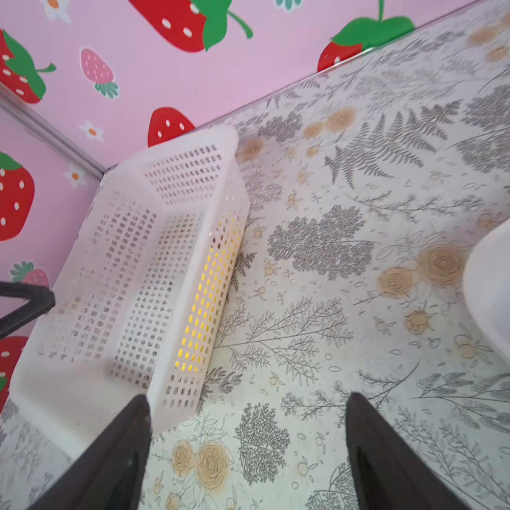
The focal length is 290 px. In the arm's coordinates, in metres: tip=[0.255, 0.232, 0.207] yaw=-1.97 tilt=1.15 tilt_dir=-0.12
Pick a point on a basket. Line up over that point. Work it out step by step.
Basket: at (123, 338)
Going straight down, the gripper lands at: (369, 440)
Error right in the image ~ -0.336 m
Error up in the image ~ 0.135 m
Image right, in the arm's axes = (cos(yaw), sin(yaw)) = (cos(-1.97), sin(-1.97)) = (-0.389, -0.921)
Image up, in the arm's axes = (-sin(yaw), cos(yaw)) = (0.921, -0.389)
Move = error right * image right + error up * image up = -0.336 * (-0.389, -0.921) + 0.135 * (0.921, -0.389) = (0.255, 0.257) m
Target = tip + move = (0.255, 0.232) + (0.255, 0.257) = (0.510, 0.489) m
Distance to move = sqrt(0.255**2 + 0.257**2) = 0.362 m
Already lined up (within 0.02 m)? 0.362 >= 0.02, so no
